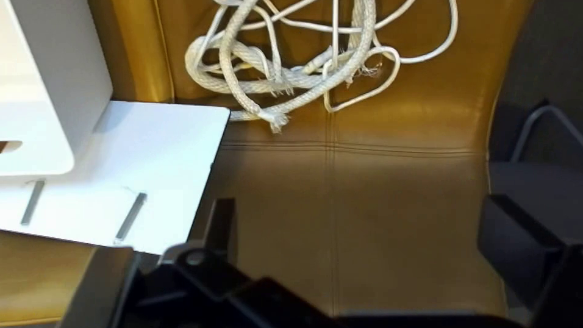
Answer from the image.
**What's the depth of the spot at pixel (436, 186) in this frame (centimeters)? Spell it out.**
fifty-nine centimetres

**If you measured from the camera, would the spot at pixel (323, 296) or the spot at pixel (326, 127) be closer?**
the spot at pixel (323, 296)

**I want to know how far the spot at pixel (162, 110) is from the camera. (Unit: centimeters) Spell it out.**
fifty-eight centimetres

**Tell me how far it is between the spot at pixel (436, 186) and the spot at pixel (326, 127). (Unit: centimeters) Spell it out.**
seventeen centimetres

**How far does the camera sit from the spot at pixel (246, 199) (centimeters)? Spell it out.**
fifty-seven centimetres

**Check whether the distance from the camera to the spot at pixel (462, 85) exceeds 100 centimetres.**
no

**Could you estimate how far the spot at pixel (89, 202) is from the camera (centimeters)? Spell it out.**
fifty-one centimetres

